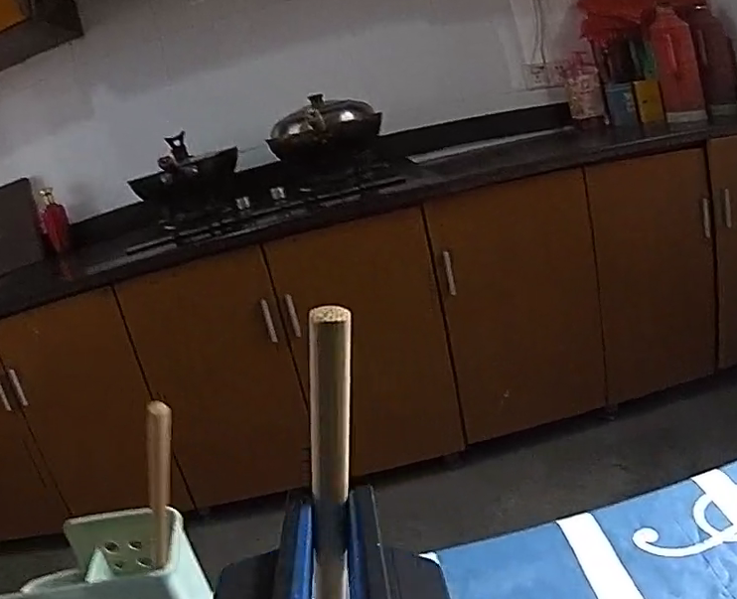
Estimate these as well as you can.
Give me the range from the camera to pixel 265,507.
5.5 feet, roughly.

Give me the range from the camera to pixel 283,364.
4.9 feet, roughly.

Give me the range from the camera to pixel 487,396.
5.2 feet, roughly.

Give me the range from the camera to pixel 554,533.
1.5 feet, roughly.

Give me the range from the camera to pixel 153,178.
5.0 feet, roughly.

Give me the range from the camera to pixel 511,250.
4.8 feet, roughly.

